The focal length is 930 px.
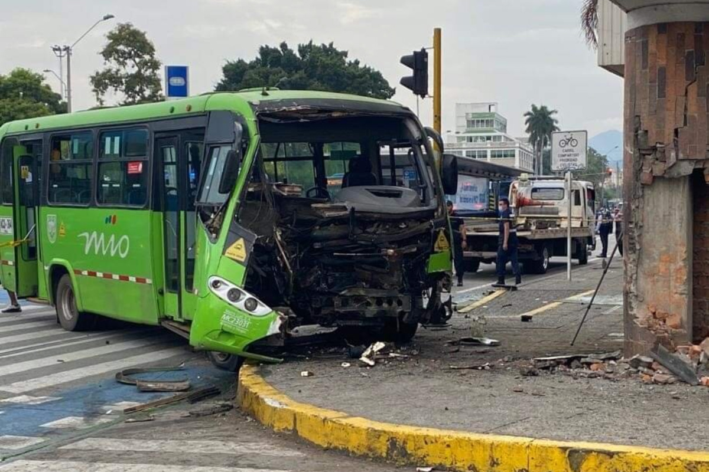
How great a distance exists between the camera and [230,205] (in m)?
8.94

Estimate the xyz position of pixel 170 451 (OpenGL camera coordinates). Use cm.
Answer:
(-130, -152, -658)

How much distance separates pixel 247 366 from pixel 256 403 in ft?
4.33

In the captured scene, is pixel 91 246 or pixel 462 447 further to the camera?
pixel 91 246

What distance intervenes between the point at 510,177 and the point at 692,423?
36.4 m

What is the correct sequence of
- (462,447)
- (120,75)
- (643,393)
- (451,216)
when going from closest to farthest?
(462,447) → (643,393) → (451,216) → (120,75)

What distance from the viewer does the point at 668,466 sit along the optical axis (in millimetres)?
5383

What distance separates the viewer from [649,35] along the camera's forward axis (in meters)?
8.08

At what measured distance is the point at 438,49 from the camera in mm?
15500

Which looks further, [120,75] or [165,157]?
[120,75]

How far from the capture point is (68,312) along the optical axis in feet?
43.3

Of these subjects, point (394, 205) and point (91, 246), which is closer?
point (394, 205)

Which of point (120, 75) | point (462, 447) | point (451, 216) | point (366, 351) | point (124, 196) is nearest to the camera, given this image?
point (462, 447)

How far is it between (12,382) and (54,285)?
3.91 m

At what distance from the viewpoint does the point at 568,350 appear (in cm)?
977

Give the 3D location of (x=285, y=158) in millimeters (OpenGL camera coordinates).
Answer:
(-737, 832, -9992)

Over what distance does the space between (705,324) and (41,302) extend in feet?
31.0

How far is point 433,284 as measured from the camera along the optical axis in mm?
10117

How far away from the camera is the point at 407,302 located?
955 centimetres

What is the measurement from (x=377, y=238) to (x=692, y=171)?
3.00 meters

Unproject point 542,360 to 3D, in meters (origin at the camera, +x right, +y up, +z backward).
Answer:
(1.74, -1.16, -8.66)

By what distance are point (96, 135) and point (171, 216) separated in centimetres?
231

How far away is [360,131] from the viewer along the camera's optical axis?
1041 centimetres
